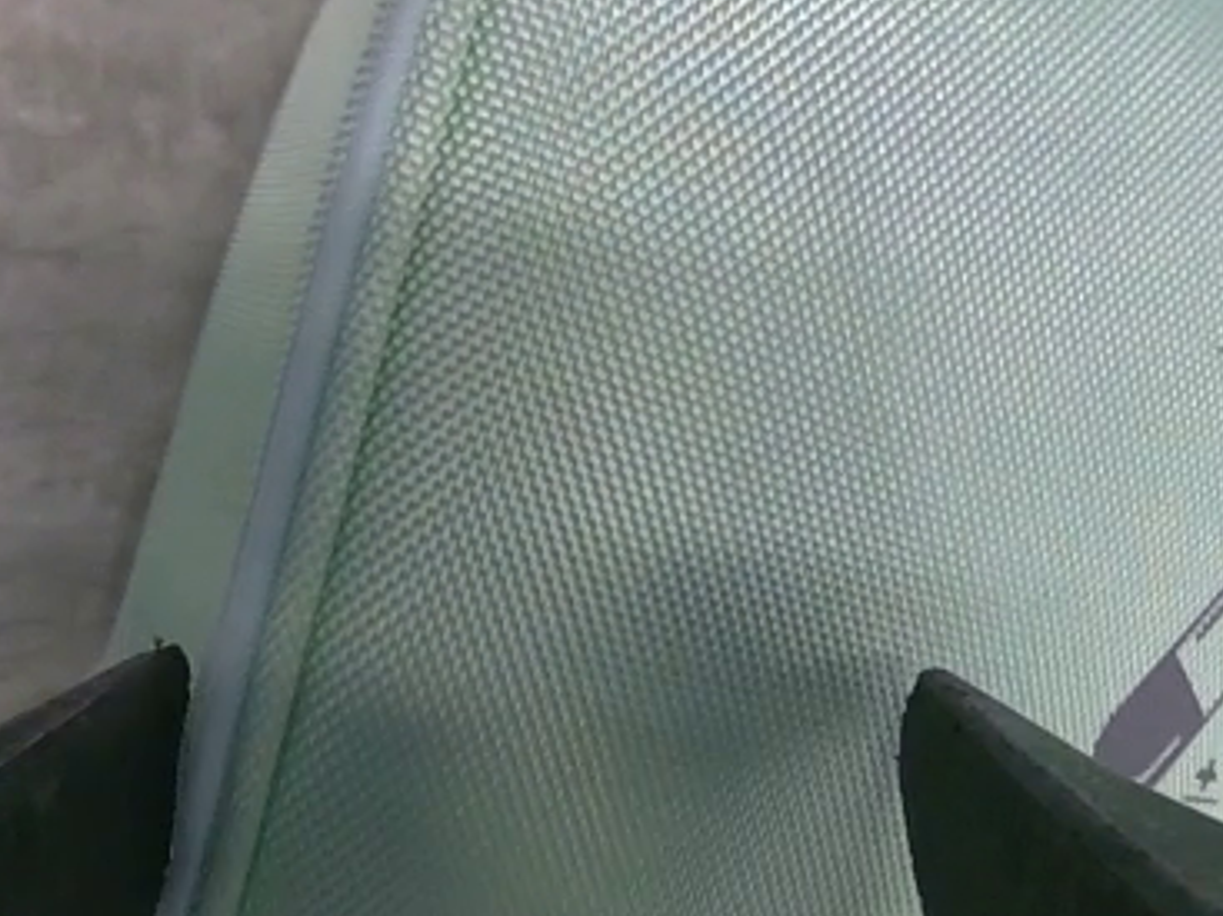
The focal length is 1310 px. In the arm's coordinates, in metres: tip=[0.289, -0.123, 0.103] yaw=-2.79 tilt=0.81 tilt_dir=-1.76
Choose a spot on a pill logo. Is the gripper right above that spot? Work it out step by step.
Pill logo: at (1184, 677)
Going straight down, the gripper lands at: (543, 689)
Gap right in the image ≈ 0.099 m
Gap up in the image ≈ -0.011 m
Image right, in the arm's axes = (cos(yaw), sin(yaw)) = (cos(-2.79), sin(-2.79)) = (-0.939, -0.344)
Image up, in the arm's axes = (-sin(yaw), cos(yaw)) = (0.344, -0.939)
Move = gap right · image right + gap up · image up = 0.099 · (-0.939, -0.344) + (-0.011) · (0.344, -0.939) = (-0.097, -0.024) m
New position = tip + move = (0.289, -0.123) + (-0.097, -0.024) = (0.192, -0.147) m
Distance to move = √((-0.097)² + (-0.024)²) = 0.100 m
Lined up (within 0.02 m)? 0.100 ≥ 0.02, so no
